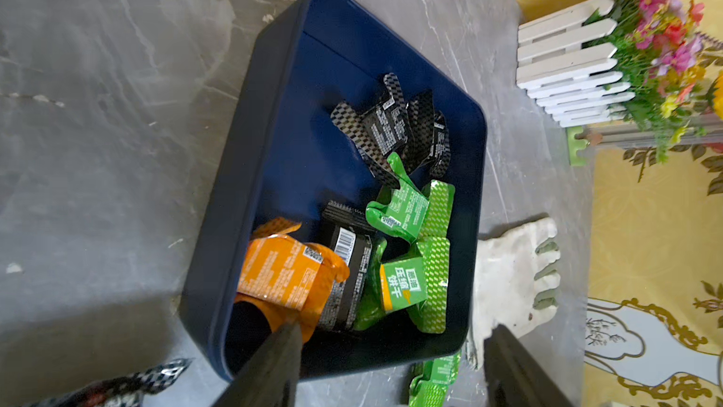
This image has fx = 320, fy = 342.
[request] Suppose a detector swapped the horizontal pixel positions of the green cookie packet near 395,213 and the dirty white glove near 515,280, with x growing rightward. Would the x-value it gives the dirty white glove near 515,280 be too large or too small?
[reply] too small
[request] Suppose the picture is mirrored top-to-bottom. Is the dirty white glove near 515,280 then to the right or left of the green cookie packet near 395,213?
[reply] right
